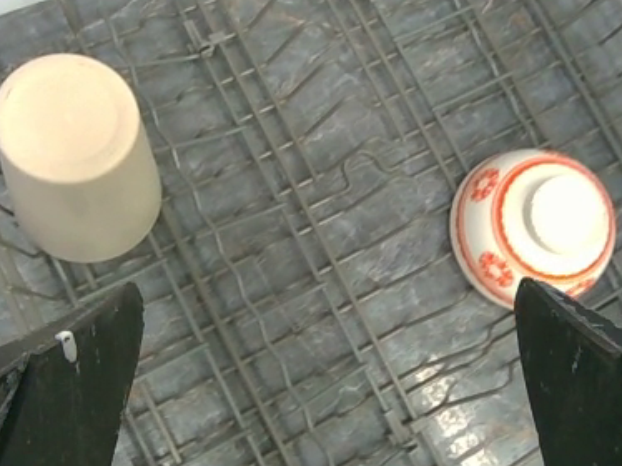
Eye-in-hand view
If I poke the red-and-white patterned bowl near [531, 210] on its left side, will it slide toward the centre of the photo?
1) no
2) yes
1

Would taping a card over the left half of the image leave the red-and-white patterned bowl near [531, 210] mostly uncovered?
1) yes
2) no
1

